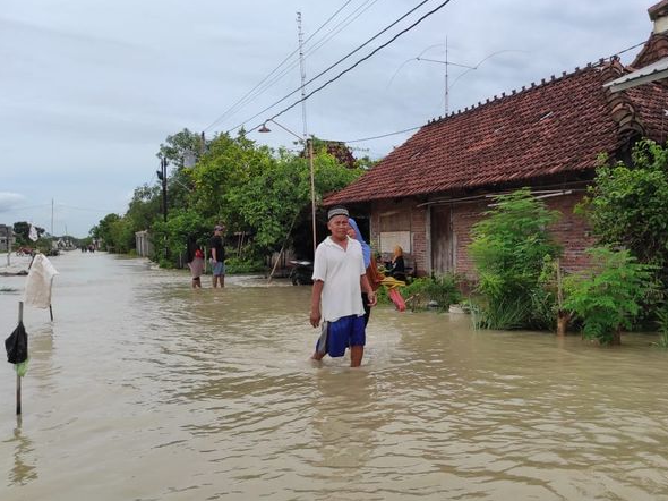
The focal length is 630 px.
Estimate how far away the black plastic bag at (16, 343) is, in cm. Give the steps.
Opposite edges: (19, 321), (20, 364)
Actual size ≈ 34.4 cm
Size in pixels = √((20 − 19)² + (364 − 321)²) = 43 px
Distance from the camera = focal length × actual size ÷ size in pixels = 630 × 34.4 ÷ 43 = 504.0 cm
